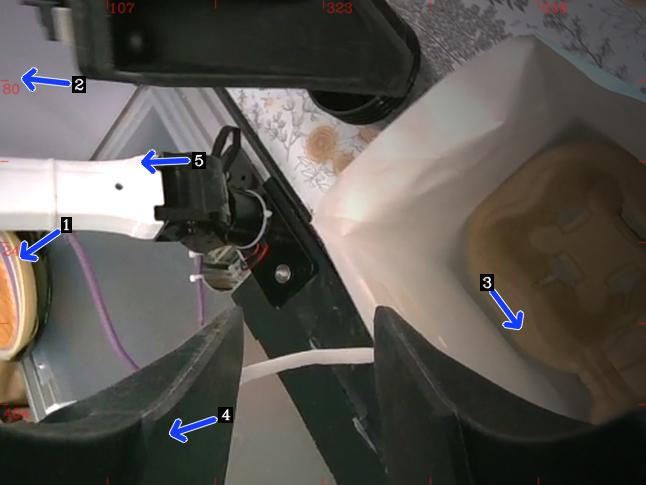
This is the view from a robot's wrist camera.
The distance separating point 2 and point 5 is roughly 323mm.
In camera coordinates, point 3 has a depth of 281mm.
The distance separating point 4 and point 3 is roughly 245mm.
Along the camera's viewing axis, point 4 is 72mm out.
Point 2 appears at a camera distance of 644mm.
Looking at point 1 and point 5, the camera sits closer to point 5.
